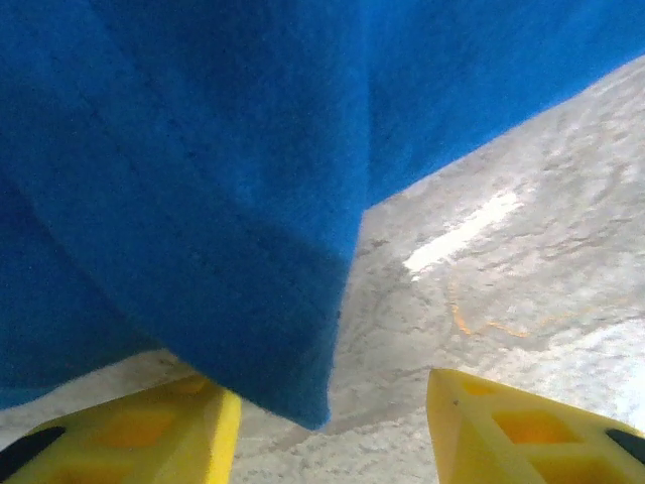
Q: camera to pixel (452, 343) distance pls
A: 10.4 cm
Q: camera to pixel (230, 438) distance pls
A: 8.7 cm
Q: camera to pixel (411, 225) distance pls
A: 9.3 cm
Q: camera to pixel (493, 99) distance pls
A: 7.4 cm
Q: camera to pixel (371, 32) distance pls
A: 6.5 cm
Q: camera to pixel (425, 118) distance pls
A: 7.2 cm
